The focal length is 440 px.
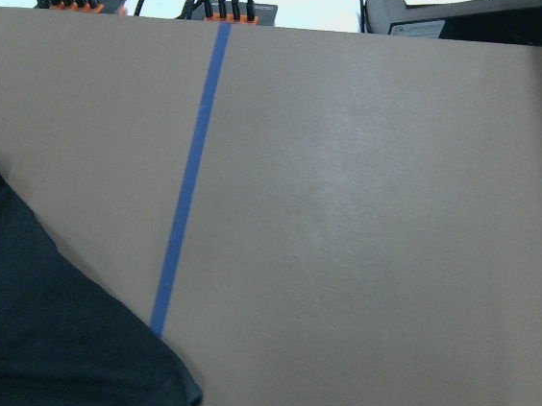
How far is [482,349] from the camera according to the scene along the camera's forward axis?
274 mm

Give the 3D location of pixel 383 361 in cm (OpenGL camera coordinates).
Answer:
(6.9, -9.7, -27.3)

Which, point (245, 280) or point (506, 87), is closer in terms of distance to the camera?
point (245, 280)

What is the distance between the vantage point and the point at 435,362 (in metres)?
0.272

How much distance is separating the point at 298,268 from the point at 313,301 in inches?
0.96

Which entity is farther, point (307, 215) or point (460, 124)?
point (460, 124)

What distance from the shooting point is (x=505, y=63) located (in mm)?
351

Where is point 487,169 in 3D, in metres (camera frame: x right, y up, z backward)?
(0.154, 0.024, -0.319)

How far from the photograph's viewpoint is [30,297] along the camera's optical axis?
296mm

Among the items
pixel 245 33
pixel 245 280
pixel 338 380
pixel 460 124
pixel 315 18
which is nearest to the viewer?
pixel 338 380

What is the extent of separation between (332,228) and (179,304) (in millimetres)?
115

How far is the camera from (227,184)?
0.322 m

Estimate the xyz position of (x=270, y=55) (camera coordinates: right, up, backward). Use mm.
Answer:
(0, 121, -364)

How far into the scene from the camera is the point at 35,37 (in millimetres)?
380

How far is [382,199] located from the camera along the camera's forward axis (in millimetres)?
313

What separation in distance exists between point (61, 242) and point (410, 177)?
0.252m

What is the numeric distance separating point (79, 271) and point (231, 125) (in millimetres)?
151

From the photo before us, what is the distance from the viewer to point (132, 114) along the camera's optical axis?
1.141 feet

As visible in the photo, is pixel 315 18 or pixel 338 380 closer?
pixel 338 380

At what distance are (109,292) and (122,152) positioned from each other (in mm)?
106

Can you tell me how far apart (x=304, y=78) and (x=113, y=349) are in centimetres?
24.2

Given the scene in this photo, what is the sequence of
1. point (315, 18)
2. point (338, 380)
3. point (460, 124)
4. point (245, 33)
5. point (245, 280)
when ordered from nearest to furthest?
point (338, 380), point (245, 280), point (460, 124), point (245, 33), point (315, 18)

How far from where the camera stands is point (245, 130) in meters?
0.338
